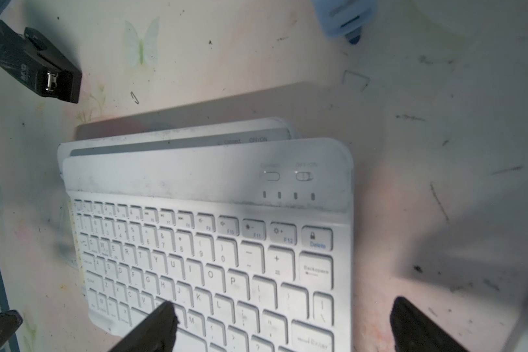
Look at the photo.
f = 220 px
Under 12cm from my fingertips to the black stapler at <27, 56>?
nope
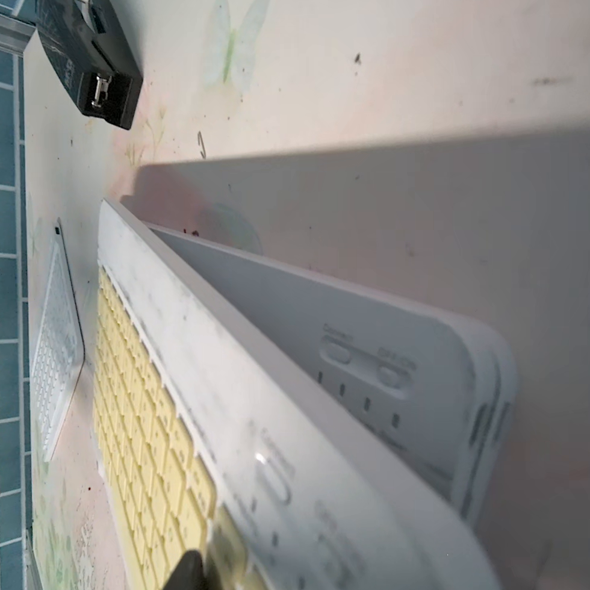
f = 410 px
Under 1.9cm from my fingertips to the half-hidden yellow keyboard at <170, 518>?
nope
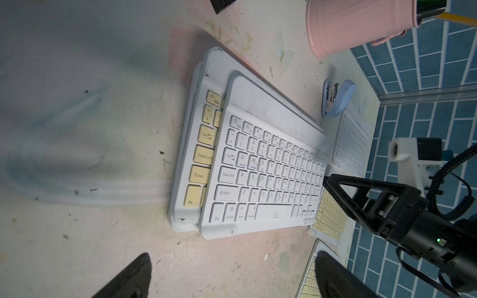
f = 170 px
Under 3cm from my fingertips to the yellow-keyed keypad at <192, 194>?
nope
